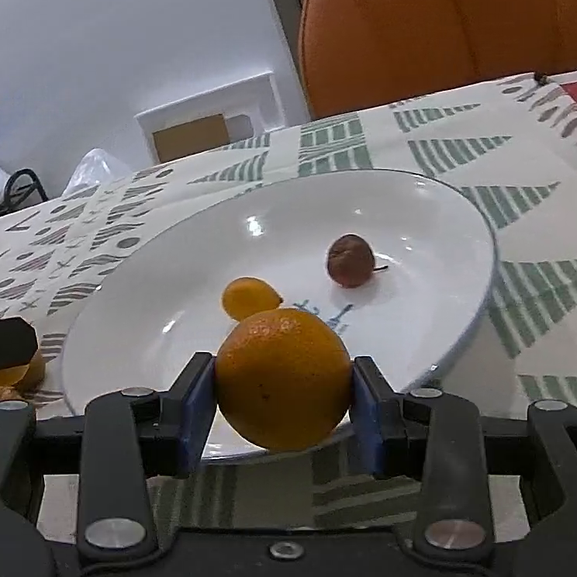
Tell me the width of the dark brown fruit located at (349, 260) in the real world. (Unit: cm) Digits only.

2.5

Can the hand, opened 6 centimeters, get around the larger orange located at (280, 368)?

yes

Please tell me whether the white plate located at (155, 309) or the larger orange located at (280, 368) is farther from the camera.

white plate

